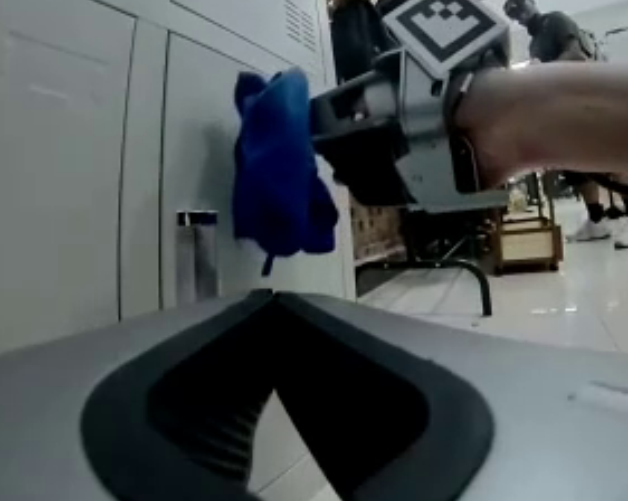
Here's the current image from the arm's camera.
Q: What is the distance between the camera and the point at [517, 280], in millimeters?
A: 1534 millimeters
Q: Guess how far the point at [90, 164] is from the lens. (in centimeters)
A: 17.8 centimeters
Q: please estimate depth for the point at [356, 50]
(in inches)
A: 38.8 inches
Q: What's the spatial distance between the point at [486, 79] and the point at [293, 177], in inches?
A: 5.7 inches
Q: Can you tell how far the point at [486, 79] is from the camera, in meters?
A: 0.189 meters
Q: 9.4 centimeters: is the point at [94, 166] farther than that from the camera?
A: yep
